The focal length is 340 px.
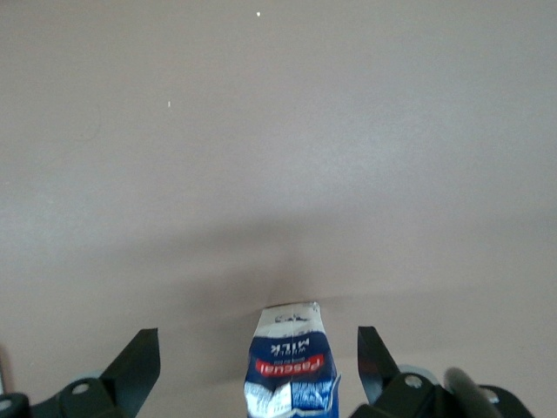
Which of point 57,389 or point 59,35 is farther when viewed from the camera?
point 57,389

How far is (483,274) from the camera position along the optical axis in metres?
0.41

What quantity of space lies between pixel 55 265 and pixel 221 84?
0.33 metres

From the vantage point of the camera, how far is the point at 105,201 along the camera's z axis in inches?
17.27

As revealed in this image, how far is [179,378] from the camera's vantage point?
44.6 centimetres

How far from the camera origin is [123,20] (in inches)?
16.67

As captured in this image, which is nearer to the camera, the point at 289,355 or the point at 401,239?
the point at 289,355

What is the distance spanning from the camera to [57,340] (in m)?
0.45

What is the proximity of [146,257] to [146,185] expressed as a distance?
9.3 cm

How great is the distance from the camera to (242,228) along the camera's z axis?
0.43m

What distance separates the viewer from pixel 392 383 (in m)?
0.11

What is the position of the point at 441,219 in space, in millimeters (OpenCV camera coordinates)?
(199, 11, 414)

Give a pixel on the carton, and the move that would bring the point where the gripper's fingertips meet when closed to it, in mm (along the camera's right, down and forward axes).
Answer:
(291,367), offset (20, 64, 102)

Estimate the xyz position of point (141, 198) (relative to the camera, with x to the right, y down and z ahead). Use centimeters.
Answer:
(-18.0, -1.6, 43.6)

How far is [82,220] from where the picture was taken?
442 mm

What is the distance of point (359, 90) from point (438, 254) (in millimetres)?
225

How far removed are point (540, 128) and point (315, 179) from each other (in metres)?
0.28

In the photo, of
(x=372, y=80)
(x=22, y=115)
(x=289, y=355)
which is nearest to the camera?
(x=289, y=355)
